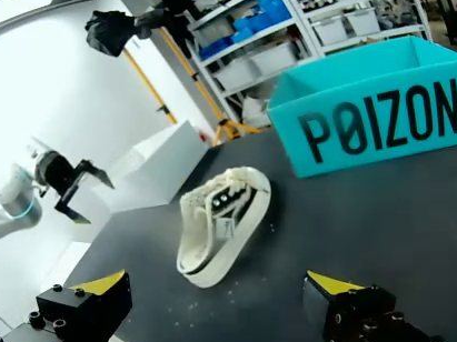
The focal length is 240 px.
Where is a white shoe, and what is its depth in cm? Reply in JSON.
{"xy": [222, 211], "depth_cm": 37.8}
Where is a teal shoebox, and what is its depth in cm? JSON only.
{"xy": [393, 98], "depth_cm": 26.7}
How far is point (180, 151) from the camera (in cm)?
75.8
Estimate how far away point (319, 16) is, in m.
1.468
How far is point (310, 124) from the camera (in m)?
0.363
